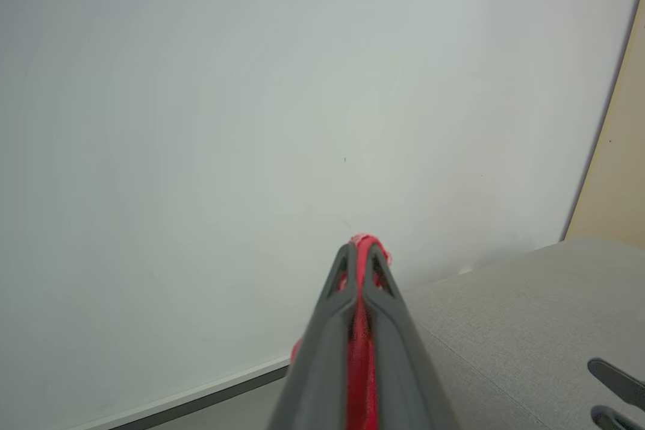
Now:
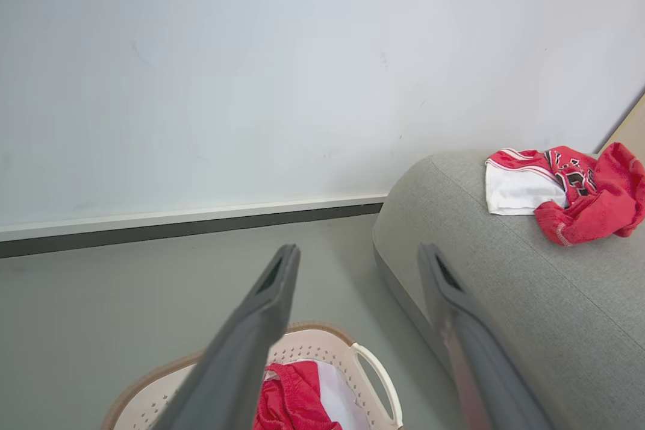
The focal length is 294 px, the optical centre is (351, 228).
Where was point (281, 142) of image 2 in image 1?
[276, 308]
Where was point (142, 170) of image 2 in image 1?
[159, 363]
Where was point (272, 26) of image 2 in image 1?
[256, 232]
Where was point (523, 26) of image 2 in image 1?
[454, 170]
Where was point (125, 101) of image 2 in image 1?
[146, 314]
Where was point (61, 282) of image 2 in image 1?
out of view
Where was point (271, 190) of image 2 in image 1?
[272, 348]
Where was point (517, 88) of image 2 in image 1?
[467, 209]
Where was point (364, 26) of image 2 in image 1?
[327, 211]
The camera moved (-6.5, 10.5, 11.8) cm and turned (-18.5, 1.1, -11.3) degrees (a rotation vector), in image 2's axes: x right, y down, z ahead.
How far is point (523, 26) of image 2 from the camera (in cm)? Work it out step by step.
Match in image 1: (454, 170)
Lens distortion: too large to triangulate
Depth by eye ≈ 70.9 cm
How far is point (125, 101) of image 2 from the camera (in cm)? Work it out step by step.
Match in image 1: (146, 314)
Lens distortion: too large to triangulate
Depth by eye ≈ 45.1 cm
